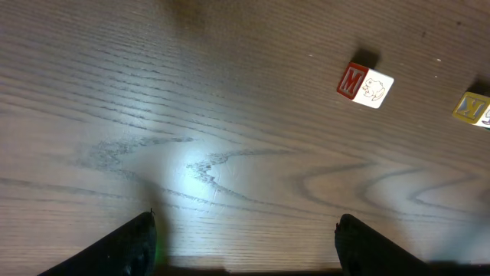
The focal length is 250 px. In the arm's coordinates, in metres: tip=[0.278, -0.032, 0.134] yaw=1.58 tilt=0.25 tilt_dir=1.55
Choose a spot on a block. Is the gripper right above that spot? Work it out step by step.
Block: pixel (364, 85)
Spot straight below the gripper: (206, 105)
Offset right in the image ≈ 0.133 m
Offset up in the image ≈ 0.019 m
Image right, in the arm's axes = (cos(yaw), sin(yaw)) = (cos(1.58), sin(1.58)) = (-0.009, 1.000)
Image up, in the arm's axes = (-sin(yaw), cos(yaw)) = (-1.000, -0.009)
Move = offset right * image right + offset up * image up = 0.133 * (-0.009, 1.000) + 0.019 * (-1.000, -0.009) = (-0.020, 0.133) m
Target = tip + move = (0.278, -0.032) + (-0.020, 0.133) = (0.258, 0.101) m
Distance to move = sqrt((-0.020)^2 + 0.133^2) = 0.134 m
Lined up (within 0.02 m)? 0.134 >= 0.02, so no
